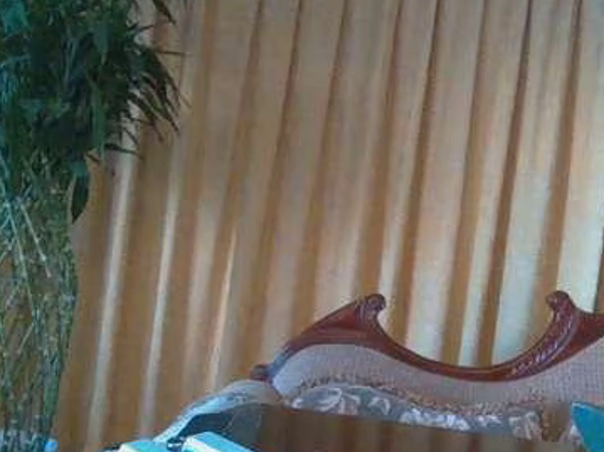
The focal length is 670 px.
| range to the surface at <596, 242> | 236 centimetres. |
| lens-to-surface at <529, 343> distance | 242 centimetres. |
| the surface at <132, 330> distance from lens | 264 centimetres. |
